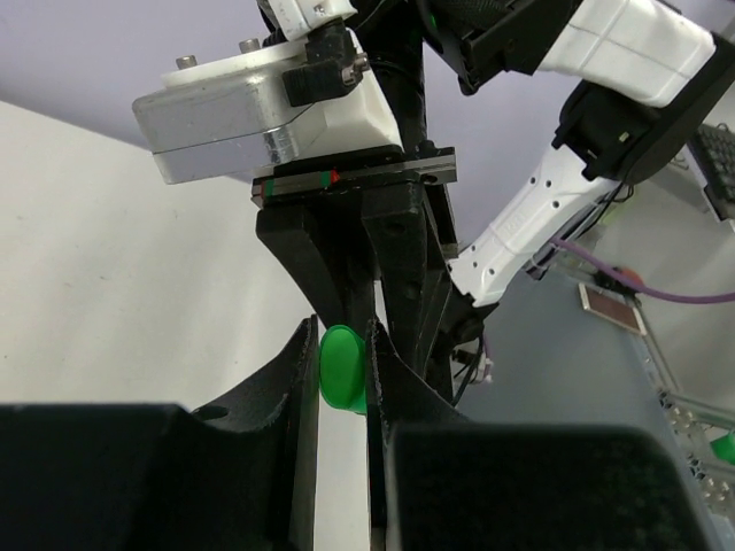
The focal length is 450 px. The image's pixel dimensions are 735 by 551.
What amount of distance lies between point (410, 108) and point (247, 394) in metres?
0.16

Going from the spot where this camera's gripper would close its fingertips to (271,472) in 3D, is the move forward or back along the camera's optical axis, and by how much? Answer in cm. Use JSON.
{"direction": "back", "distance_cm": 9.3}

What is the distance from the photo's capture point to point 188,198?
0.68 m

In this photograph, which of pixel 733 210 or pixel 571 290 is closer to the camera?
pixel 733 210

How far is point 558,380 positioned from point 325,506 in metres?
0.45

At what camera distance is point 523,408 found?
65.9 cm

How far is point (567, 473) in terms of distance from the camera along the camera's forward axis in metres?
0.03

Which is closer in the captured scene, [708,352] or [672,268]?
[672,268]

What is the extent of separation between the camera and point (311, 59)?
0.11 metres

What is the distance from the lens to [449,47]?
8.51 inches

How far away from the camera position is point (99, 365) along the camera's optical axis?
470 millimetres

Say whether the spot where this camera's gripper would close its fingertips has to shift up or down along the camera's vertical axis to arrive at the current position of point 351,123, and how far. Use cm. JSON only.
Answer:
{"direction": "up", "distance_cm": 6.9}

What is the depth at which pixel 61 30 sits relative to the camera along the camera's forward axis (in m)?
0.65

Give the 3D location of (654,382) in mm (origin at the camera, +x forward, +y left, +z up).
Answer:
(818, -530, -192)

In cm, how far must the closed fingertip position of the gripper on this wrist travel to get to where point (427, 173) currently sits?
6.3

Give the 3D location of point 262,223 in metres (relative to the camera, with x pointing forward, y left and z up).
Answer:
(0.166, 0.038, 0.020)

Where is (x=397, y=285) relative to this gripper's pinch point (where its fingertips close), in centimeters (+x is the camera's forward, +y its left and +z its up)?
(3.2, -1.9, 1.5)

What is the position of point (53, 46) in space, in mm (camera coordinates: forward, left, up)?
(671, 471, 350)

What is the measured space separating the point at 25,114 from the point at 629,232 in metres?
1.13

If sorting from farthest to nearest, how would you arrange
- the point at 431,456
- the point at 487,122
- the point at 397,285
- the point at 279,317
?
the point at 487,122 > the point at 279,317 > the point at 397,285 > the point at 431,456

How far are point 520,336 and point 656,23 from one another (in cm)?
54.8

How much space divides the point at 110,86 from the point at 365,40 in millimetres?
684

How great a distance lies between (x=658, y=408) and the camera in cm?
77.6

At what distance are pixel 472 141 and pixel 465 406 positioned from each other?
43.1 cm

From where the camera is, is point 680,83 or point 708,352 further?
point 708,352

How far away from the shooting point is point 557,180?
43.2cm

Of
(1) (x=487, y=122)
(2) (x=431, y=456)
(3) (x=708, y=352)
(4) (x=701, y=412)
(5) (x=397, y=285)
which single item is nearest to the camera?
(2) (x=431, y=456)
